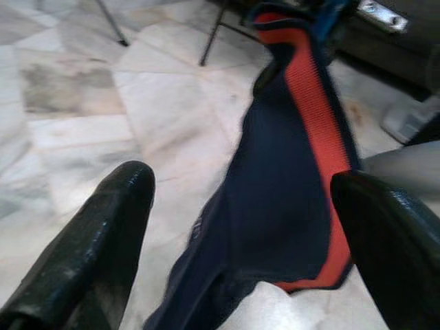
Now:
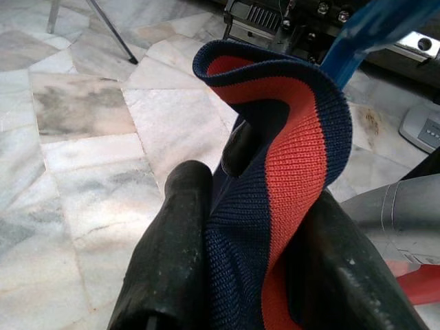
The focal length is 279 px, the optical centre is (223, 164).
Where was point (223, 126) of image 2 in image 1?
[211, 112]
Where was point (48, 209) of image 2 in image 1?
[34, 185]
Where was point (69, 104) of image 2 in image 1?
[57, 83]
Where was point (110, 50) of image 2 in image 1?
[100, 31]
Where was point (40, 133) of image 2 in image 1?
[26, 111]
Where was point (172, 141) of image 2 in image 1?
[161, 124]
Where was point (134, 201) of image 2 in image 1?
hidden
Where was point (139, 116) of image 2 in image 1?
[128, 98]
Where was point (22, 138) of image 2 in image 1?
[7, 114]
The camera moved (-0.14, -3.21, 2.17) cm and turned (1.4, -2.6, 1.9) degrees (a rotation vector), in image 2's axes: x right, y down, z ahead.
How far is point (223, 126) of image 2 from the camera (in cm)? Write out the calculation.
In image 1: (211, 112)
Lens distortion: small
Corrected for the turn = (211, 112) rotated by (-1.4, 2.6, -1.9) degrees = (222, 119)
Parallax in y = 119 - 126 = -7 px, too small to triangulate
Depth by eye ≈ 109.0 cm
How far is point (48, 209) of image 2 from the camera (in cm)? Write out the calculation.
In image 1: (34, 185)
Lens distortion: small
Corrected for the turn = (34, 185) rotated by (-1.4, 2.6, -1.9) degrees = (52, 197)
Parallax in y = 197 - 209 = -12 px
Pixels from centre = 197 - 164 = 33 px
Depth = (focal length × move down - pixels from centre × move ahead) / parallax = (279 × (-3.21) - 33 × 2.17) / (-12) = (-895.59 - 71.61) / (-12) = -967.2 / (-12) = 80.6 cm
